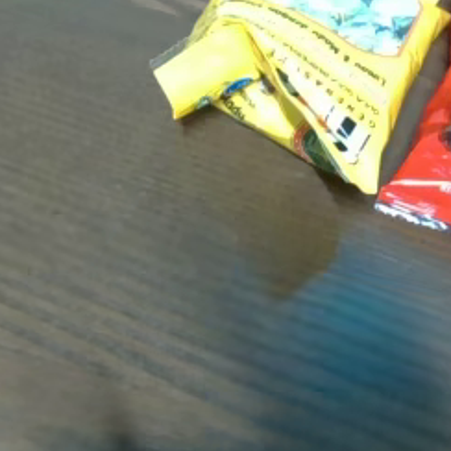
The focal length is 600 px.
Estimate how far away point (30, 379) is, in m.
0.192
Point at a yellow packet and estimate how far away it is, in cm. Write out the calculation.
Location: (309, 19)
Endpoints: (207, 7), (403, 90)
Size in the image = sqrt((403 - 207)^2 + (90 - 7)^2) = 213 px
True size ≈ 8.3 cm
Distance from the camera = focal length * true size / size in the image = 600 * 8.3 / 213 = 23.4 cm
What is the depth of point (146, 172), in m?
0.239
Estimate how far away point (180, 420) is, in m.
0.190
